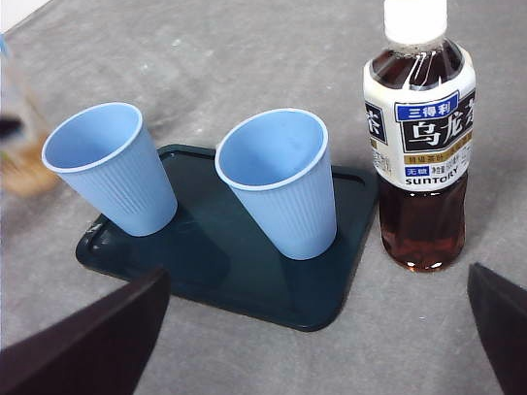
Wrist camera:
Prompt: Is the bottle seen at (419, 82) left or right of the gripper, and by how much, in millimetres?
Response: 50 right

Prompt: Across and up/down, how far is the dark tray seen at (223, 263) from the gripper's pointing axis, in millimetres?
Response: 82 left / 135 down

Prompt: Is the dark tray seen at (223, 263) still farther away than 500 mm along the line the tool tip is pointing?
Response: no

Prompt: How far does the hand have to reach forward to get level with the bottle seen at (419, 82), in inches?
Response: 4.6

